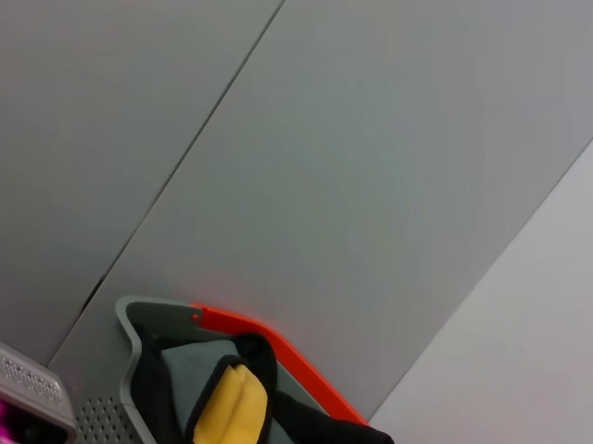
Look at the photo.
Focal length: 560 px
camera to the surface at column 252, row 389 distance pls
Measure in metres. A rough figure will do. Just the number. 0.53
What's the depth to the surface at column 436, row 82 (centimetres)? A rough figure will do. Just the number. 63
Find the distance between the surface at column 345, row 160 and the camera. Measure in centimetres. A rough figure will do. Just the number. 64
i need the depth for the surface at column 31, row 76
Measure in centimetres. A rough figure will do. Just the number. 54
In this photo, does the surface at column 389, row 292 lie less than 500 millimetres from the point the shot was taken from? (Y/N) N.
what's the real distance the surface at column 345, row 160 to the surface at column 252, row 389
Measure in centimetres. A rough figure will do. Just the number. 27
